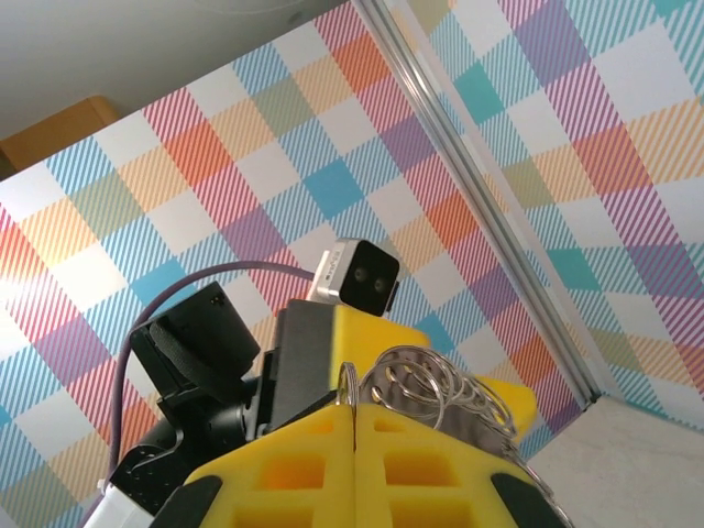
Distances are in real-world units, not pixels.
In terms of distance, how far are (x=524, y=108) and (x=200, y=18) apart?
2.182m

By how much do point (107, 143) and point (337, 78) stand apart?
0.419 m

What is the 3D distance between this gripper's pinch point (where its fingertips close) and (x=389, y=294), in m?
0.191

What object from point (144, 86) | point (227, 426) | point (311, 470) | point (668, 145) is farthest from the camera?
point (144, 86)

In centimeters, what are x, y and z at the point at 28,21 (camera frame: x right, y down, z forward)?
(-131.8, -100.9, 177.5)

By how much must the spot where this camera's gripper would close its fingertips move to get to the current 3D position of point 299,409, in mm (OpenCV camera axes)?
(-20, 21, 74)

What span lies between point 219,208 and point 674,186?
666 mm

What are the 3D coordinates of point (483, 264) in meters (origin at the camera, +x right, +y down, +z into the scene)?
(0.278, -0.002, 0.880)

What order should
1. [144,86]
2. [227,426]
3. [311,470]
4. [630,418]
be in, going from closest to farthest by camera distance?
1. [311,470]
2. [227,426]
3. [630,418]
4. [144,86]

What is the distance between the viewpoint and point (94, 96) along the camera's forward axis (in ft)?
7.947

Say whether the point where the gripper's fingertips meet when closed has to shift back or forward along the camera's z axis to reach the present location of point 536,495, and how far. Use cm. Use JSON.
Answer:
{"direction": "back", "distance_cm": 3.5}

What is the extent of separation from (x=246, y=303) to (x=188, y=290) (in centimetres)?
10.2

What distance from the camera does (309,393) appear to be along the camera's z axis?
167 millimetres

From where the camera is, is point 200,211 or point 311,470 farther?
point 200,211

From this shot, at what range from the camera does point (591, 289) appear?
755mm

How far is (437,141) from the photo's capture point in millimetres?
847

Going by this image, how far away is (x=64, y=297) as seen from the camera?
70.4cm

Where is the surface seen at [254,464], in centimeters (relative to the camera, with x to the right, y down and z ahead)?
(-1.5, 3.1, 6.8)

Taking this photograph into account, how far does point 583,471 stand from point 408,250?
19.48 inches

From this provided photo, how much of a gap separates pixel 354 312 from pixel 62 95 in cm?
277.3

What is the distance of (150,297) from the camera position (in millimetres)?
734

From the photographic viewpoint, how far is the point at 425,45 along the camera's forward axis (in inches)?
30.11

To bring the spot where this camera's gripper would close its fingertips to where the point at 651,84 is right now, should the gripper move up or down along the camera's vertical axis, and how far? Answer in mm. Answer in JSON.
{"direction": "up", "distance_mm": 236}

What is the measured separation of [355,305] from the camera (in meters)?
0.267

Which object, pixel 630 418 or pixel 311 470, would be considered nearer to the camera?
pixel 311 470

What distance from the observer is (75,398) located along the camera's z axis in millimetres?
708

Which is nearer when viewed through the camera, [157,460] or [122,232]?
[157,460]
